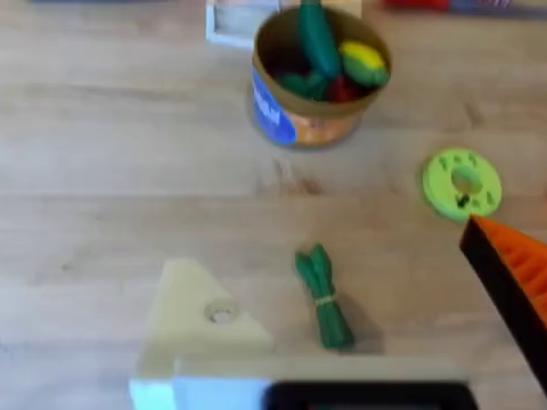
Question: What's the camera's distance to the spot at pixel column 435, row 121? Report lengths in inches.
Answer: 20.4 inches

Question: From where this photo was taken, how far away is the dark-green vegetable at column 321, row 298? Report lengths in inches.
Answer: 15.1 inches

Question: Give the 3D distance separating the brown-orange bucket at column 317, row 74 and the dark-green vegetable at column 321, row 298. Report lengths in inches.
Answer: 8.7 inches

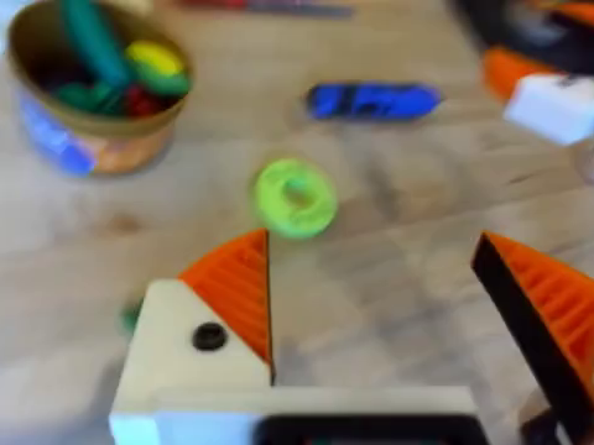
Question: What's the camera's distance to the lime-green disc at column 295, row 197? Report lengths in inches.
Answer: 19.2 inches

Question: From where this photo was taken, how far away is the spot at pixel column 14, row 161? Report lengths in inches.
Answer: 14.9 inches

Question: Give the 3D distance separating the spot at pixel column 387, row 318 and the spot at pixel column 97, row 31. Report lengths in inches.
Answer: 14.8 inches

